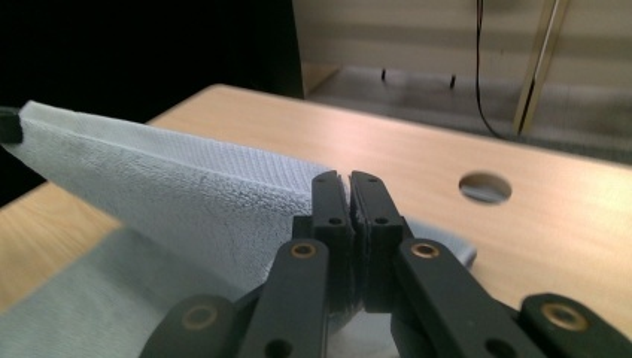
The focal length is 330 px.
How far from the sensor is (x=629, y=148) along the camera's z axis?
4.082 feet

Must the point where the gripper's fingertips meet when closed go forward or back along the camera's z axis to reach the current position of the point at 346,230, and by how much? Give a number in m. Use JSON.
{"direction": "back", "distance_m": 0.035}

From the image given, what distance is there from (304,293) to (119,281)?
0.337m

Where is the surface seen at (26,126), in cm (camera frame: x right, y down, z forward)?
(-22.0, -4.0, 24.5)

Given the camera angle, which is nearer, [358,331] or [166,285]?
[358,331]

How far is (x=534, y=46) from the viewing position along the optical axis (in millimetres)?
1181

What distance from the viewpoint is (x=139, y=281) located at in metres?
0.316

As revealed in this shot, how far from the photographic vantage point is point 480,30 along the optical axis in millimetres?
1246

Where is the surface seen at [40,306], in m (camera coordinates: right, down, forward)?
(-0.269, 0.125, 0.315)

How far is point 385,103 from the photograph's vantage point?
1837 mm

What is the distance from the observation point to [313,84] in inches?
85.71

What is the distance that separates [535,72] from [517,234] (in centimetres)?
123.4

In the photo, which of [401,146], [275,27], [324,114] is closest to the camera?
[401,146]

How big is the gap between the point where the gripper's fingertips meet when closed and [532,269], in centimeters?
23.1

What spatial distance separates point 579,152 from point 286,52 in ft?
4.088

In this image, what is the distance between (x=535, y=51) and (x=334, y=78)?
125.9cm

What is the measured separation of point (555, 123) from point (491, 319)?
5.728 ft

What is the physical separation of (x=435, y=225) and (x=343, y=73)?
208.9 centimetres

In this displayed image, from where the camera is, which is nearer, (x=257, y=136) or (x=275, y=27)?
(x=257, y=136)

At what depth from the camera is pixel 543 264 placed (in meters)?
0.260

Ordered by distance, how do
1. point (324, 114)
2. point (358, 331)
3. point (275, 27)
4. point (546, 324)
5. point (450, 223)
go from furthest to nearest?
point (275, 27) → point (324, 114) → point (450, 223) → point (358, 331) → point (546, 324)

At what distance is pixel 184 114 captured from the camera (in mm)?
594

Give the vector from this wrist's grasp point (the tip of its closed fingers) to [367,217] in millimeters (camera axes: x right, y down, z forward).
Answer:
(4, 3, -31)

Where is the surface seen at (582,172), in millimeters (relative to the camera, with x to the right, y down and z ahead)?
(271, -6, 327)

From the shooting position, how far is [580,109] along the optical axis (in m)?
1.469

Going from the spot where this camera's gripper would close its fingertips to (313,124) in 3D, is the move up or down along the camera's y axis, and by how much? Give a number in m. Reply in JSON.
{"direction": "up", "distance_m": 0.088}

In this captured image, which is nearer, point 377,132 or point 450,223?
point 450,223
